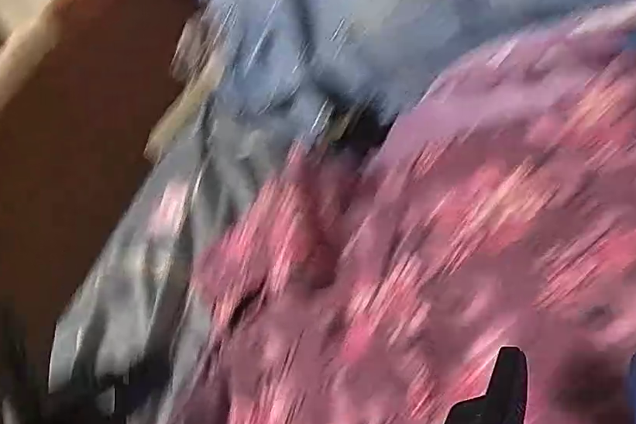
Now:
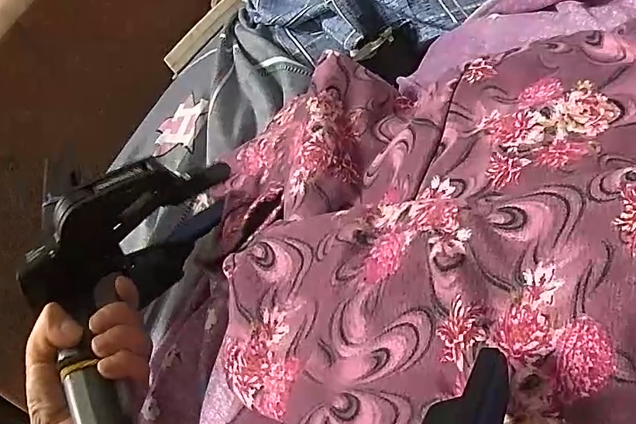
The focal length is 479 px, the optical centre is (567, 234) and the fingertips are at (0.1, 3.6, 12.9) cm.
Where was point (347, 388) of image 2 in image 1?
out of view
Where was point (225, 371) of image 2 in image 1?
out of view
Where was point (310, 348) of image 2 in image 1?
[303, 420]
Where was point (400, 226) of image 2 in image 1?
[371, 308]
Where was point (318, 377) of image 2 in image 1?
out of view
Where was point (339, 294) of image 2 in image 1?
[324, 372]
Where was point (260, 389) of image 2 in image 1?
out of view
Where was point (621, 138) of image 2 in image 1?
[553, 218]
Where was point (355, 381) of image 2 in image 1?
out of view
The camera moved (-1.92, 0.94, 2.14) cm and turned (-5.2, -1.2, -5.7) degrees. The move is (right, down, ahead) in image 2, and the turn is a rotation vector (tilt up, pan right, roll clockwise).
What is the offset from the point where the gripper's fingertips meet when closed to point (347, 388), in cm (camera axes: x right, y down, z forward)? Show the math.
Match in image 1: out of view, so can't triangulate
Depth by eye ≈ 14.1 cm
Right of the camera ≈ -7.3 cm
Down from the camera ≈ 5.1 cm
Offset = (right, down, depth) - fingertips = (-7.3, 5.1, 14.1) - (0.1, 3.6, 12.9) = (-7.4, 1.5, 1.2) cm
Between the fingers? no
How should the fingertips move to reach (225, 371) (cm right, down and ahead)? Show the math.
Match in image 1: out of view, so can't triangulate
Depth by eye ≈ 16.4 cm
Right of the camera ≈ -15.0 cm
Down from the camera ≈ 6.0 cm
Offset = (right, down, depth) - fingertips = (-15.0, 6.0, 16.4) - (0.1, 3.6, 12.9) = (-15.1, 2.4, 3.5) cm
Between the fingers? no
